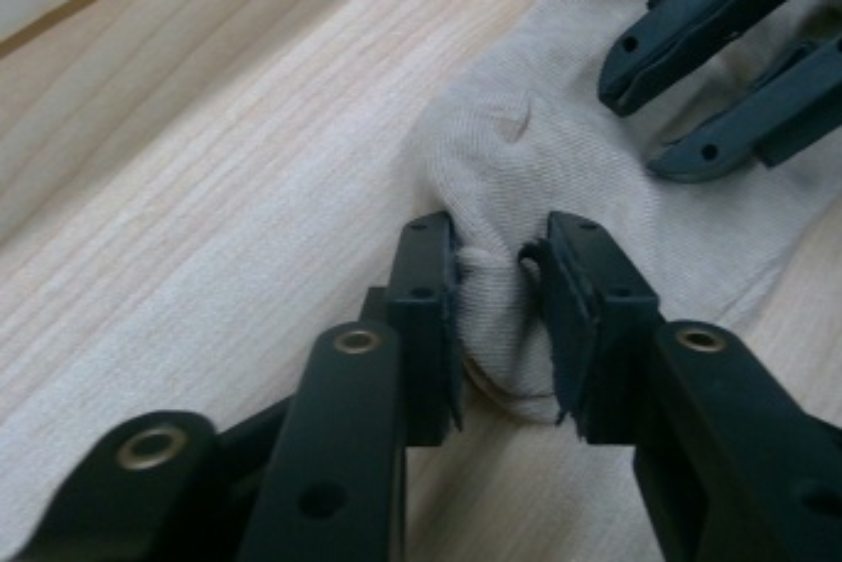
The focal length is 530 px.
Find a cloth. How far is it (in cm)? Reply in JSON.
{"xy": [521, 150], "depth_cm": 9.5}
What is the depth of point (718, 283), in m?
0.108
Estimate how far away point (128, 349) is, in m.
0.103
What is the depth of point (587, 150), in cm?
10.0
